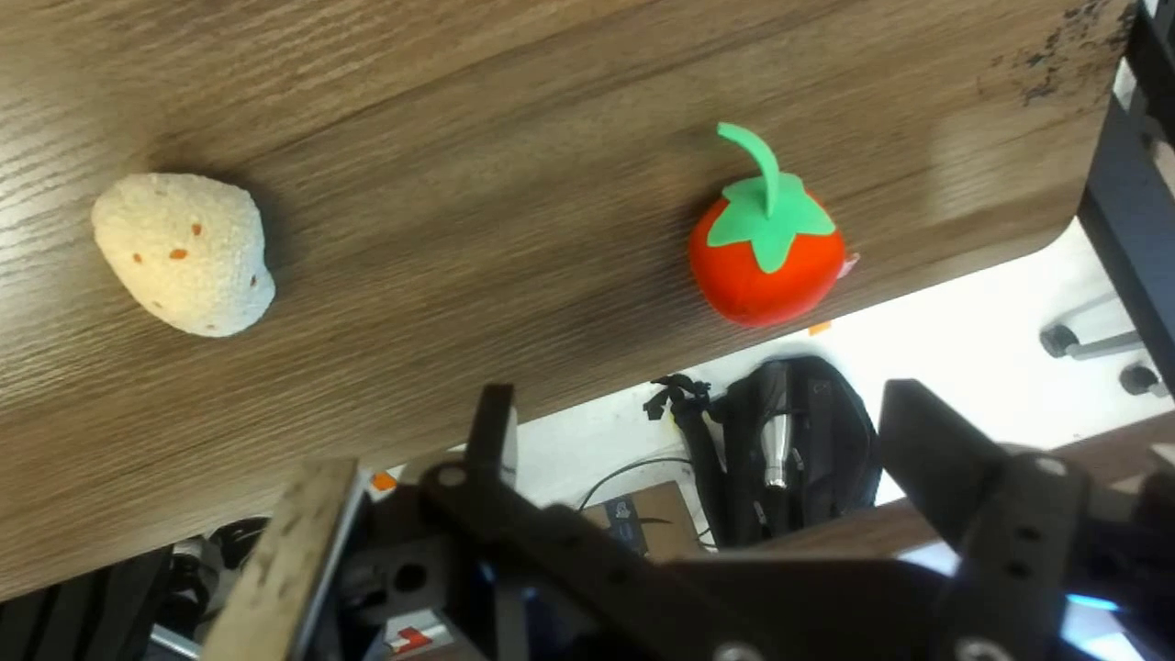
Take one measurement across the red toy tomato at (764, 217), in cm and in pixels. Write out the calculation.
Actual size ≈ 4.8 cm
Edges: (696, 282), (802, 182)
Size in pixels = √((802 − 696)² + (282 − 182)²) = 146 px
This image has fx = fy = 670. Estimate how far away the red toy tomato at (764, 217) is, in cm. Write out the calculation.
Distance = focal length × actual size / size in pixels = 670 × 4.8 / 146 = 22.0 cm
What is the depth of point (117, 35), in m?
0.18
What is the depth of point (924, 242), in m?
0.28
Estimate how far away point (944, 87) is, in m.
0.23
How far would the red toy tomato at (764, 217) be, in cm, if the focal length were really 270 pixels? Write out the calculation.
Distance = focal length × actual size / size in pixels = 270 × 4.8 / 146 = 8.9 cm
